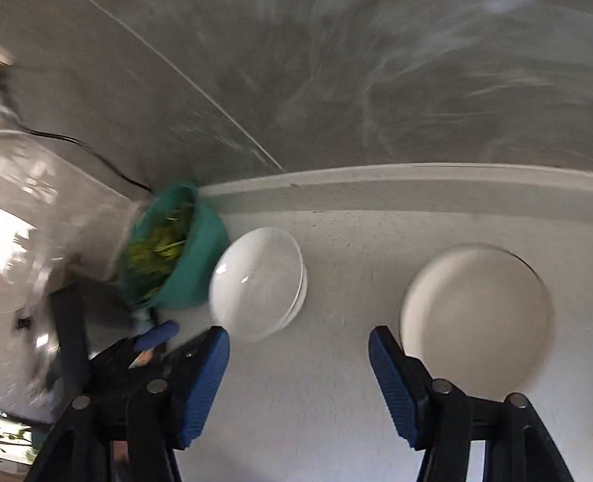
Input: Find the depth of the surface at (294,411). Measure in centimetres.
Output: 22.7 centimeters
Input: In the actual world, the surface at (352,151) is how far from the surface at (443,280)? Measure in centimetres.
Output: 11.7 centimeters
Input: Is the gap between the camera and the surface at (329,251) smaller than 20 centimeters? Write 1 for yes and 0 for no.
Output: 0
